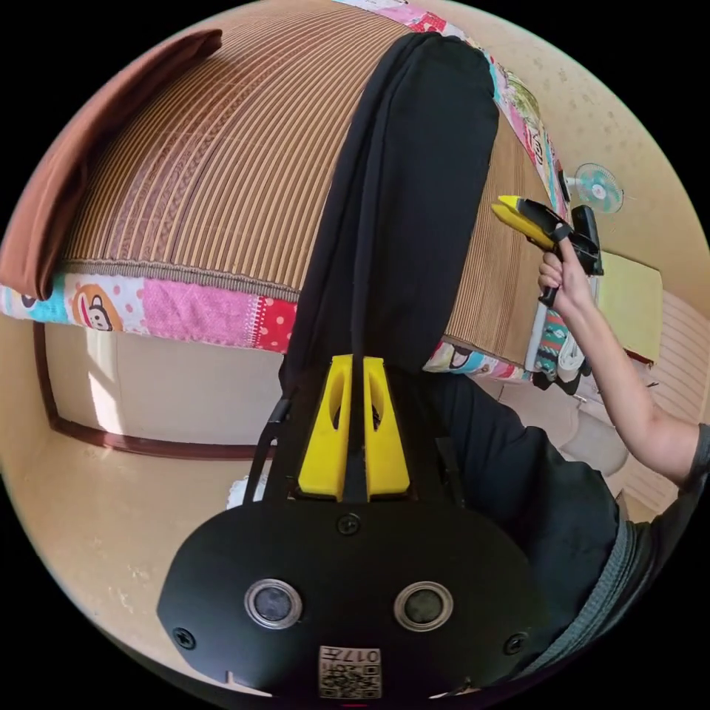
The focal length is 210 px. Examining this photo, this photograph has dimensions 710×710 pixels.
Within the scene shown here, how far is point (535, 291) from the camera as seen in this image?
571 millimetres

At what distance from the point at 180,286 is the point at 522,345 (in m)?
0.909

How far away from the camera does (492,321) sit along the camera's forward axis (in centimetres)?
44.1

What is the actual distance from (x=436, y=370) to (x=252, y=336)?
12.82 inches

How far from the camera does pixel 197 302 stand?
0.553 feet

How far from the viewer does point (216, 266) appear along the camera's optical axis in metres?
0.164

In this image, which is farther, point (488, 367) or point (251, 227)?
point (488, 367)

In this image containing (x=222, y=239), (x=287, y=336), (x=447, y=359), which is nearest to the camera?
(x=222, y=239)

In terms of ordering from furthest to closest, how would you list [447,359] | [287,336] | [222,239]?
[447,359] > [287,336] > [222,239]

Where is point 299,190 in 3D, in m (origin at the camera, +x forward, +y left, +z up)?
(0.178, 0.066, 0.190)

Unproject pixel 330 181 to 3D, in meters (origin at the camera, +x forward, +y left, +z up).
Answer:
(0.190, 0.034, 0.215)

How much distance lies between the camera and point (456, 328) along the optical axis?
1.209 feet

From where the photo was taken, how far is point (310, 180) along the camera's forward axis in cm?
17.9

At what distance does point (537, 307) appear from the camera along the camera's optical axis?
2.076 ft

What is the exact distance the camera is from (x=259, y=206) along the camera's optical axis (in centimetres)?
16.4

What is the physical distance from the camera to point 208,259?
0.517 feet

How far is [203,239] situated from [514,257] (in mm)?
668

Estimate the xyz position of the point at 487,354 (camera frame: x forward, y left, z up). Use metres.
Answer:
(0.458, -0.317, 0.019)

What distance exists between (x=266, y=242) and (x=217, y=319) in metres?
0.096

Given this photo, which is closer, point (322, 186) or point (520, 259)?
point (322, 186)

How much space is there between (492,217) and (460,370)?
0.366 metres

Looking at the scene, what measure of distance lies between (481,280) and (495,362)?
243mm

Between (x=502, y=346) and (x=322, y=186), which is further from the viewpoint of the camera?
(x=502, y=346)
